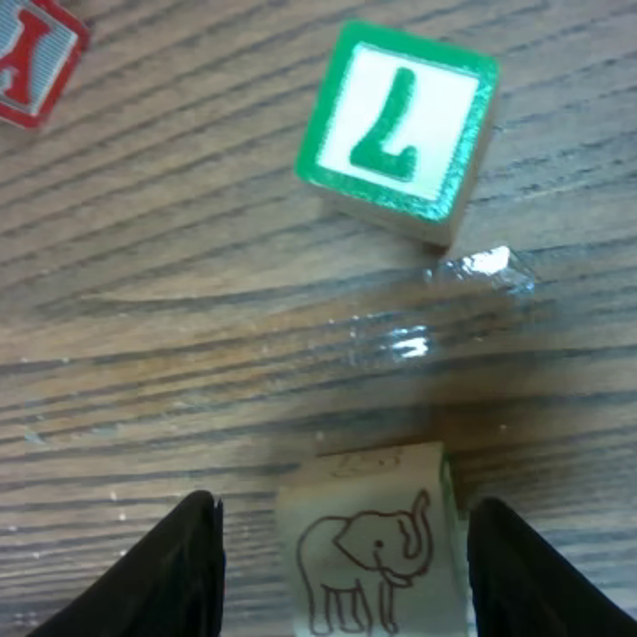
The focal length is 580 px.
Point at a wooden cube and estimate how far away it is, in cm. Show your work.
Position in the image: (397, 131)
Edge pixels: (317, 103), (478, 155)
Size in the image = √((478 - 317)² + (155 - 103)²) = 169 px
Actual size ≈ 3.0 cm
Depth = focal length · actual size / size in the image = 580 · 3.0 / 169 = 10.3 cm
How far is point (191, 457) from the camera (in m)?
0.138
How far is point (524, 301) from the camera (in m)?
0.125
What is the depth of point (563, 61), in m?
0.124
